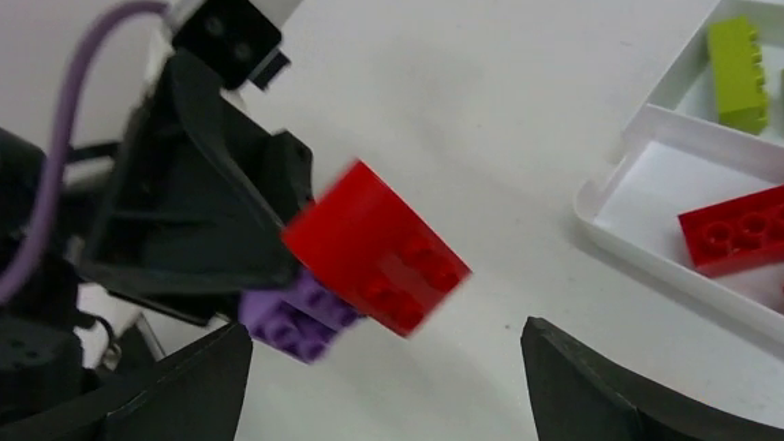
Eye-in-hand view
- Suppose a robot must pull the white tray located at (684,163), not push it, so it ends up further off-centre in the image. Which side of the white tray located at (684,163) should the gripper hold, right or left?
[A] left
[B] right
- [B] right
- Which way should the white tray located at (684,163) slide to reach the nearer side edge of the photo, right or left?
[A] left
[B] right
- [B] right
